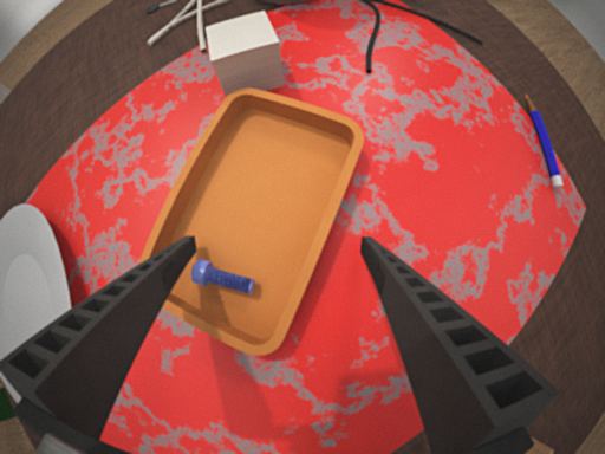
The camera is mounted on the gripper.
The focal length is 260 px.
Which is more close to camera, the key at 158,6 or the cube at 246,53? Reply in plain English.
The cube is nearer the lens.
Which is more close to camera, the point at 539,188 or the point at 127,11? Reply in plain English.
The point at 539,188 is nearer the lens.
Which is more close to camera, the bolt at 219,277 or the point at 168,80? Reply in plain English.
The bolt at 219,277 is nearer the lens.
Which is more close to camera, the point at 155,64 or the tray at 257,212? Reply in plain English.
The tray at 257,212 is nearer the lens.
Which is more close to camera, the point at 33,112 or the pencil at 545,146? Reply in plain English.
The pencil at 545,146 is nearer the lens.
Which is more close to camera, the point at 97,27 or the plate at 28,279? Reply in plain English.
The plate at 28,279 is nearer the lens.
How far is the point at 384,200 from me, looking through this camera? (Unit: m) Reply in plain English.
Close to 0.137 m.
